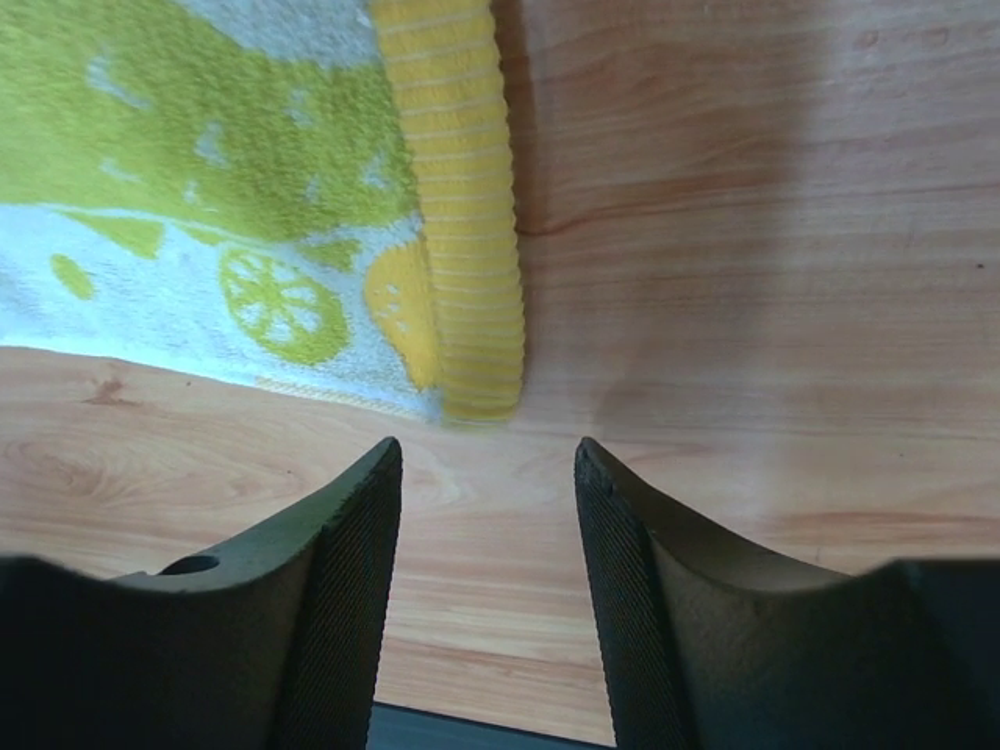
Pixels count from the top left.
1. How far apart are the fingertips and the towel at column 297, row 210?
71 mm
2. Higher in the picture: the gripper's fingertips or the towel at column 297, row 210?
the towel at column 297, row 210
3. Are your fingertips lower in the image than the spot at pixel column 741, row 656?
no
